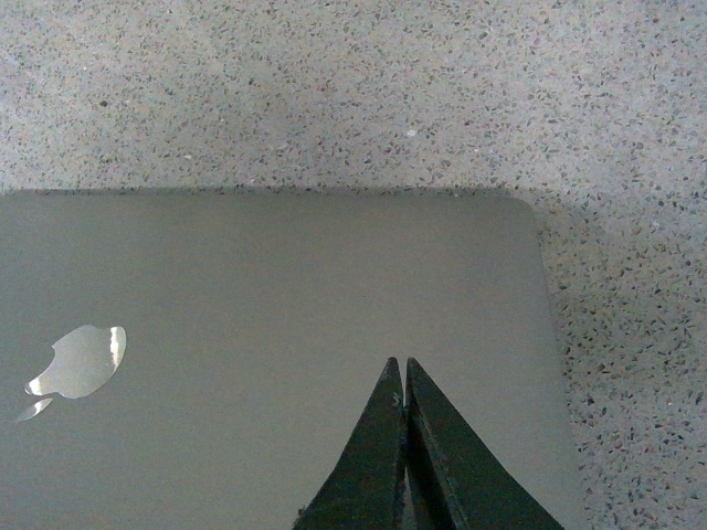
Depth of pixel 168,114 from the viewer?
1: 12 centimeters
2: 25 centimeters
Answer: 2
In this photo, does pixel 256,449 lie less than 10 centimeters from the point the shot was taken from?
1: No
2: Yes
Answer: 1
What's the range from the camera to pixel 572,297?
1: 19 centimeters
2: 3 centimeters
3: 6 centimeters
4: 10 centimeters
Answer: 1
Distance of pixel 519,103 from the lens?
1: 9 centimeters
2: 14 centimeters
3: 6 centimeters
4: 21 centimeters
Answer: 4
Say the depth of pixel 573,282.
1: 19 centimeters
2: 9 centimeters
Answer: 1
Could you work out the distance between pixel 168,114 and pixel 573,282?
1: 11 centimeters
2: 23 centimeters
3: 47 centimeters
4: 5 centimeters
Answer: 2
Pixel 256,449 is how far from pixel 519,103?
1: 20 centimeters
2: 11 centimeters
3: 37 centimeters
Answer: 1
Estimate the distance from the camera to pixel 248,257.
1: 94 centimeters
2: 21 centimeters
3: 45 centimeters
Answer: 2
